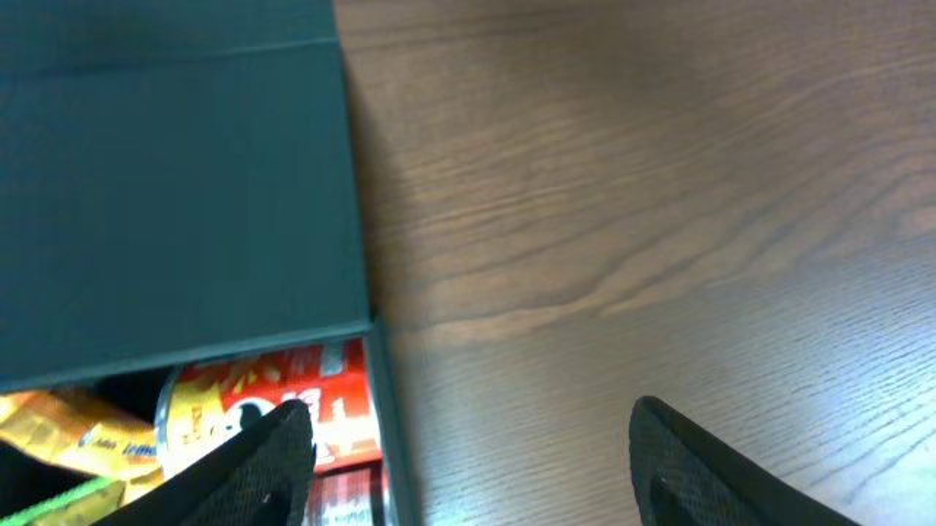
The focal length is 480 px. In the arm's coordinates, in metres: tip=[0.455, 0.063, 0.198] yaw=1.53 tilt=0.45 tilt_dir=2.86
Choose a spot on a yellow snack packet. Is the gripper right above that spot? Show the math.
Yellow snack packet: pixel (63, 425)
Where the gripper would land: (427, 319)
Error right in the picture ≈ -0.170 m
Error up in the picture ≈ -0.041 m
Picture right, in the arm's axes = (cos(yaw), sin(yaw)) = (cos(1.53), sin(1.53)) = (0.041, 0.999)
Picture up, in the arm's axes = (-sin(yaw), cos(yaw)) = (-0.999, 0.041)
Move = error right × picture right + error up × picture up = -0.170 × (0.041, 0.999) + (-0.041) × (-0.999, 0.041) = (0.034, -0.172) m
New position = tip + move = (0.455, 0.063) + (0.034, -0.172) = (0.489, -0.109) m
Length of the move = √(0.034² + (-0.172)²) = 0.175 m
Lined up (within 0.02 m)? 0.175 ≥ 0.02, so no
